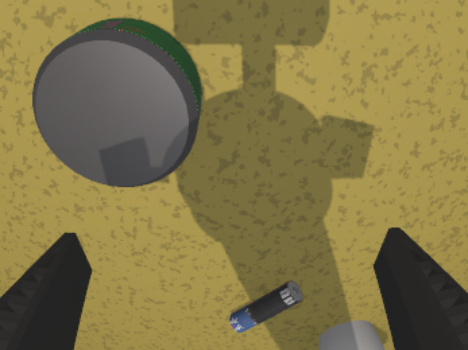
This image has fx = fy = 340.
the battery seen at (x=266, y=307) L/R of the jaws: right
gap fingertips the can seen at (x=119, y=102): 3.7 in
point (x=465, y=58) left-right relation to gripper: right
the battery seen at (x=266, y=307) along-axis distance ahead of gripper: 3.7 in
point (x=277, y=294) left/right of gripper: right
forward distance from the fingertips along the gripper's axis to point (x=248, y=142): 4.4 in
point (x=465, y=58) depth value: 6.6 in
